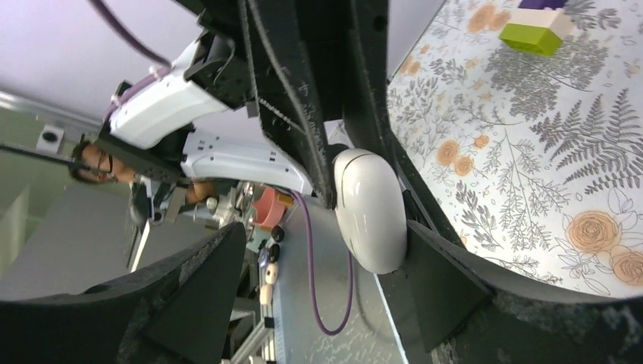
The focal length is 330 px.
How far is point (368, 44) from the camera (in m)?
0.156
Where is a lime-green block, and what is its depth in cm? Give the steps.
Pixel: (532, 39)
Edges: (528, 51), (532, 26)
Apparent size = √((532 − 528)² + (51 − 26)²) = 25 px
Real size ≈ 2.8 cm
Distance from the camera = focal length × real size / apparent size = 330 × 2.8 / 25 = 37.0 cm
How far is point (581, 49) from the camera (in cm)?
35.5
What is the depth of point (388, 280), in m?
0.504
